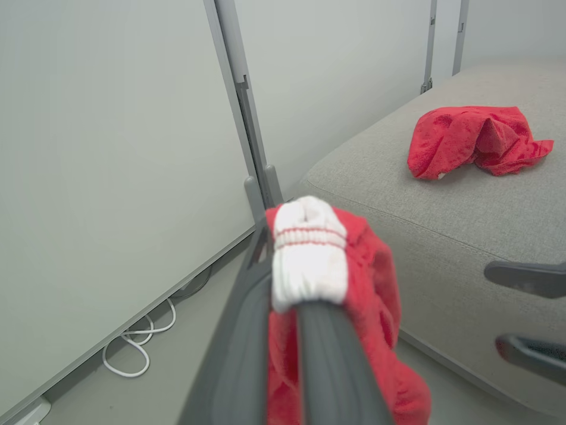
Prompt: How far are the surface at (x=335, y=226) and the grey seat at (x=504, y=201) from each other?
Response: 41.4 centimetres

Prompt: How far off is the surface at (x=168, y=93) from whoever took this picture?
Response: 59.3 centimetres

Prompt: Which is nearest the camera out of the surface at (x=335, y=226) and the grey seat at (x=504, y=201)?
Response: The surface at (x=335, y=226)

Prompt: distance the surface at (x=168, y=93) and the surface at (x=152, y=271)
Response: 40.9 centimetres

Prompt: what depth is the surface at (x=399, y=153) at
Response: 52.6 centimetres

Prompt: Is the camera closer to the surface at (x=152, y=271) than to the surface at (x=455, y=319)?
Response: No

Prompt: What's the camera depth reading for the surface at (x=462, y=94)?
Response: 73.1 centimetres

Prompt: If I'm looking through this camera, how far away is the surface at (x=357, y=233)?
Response: 8.9 centimetres

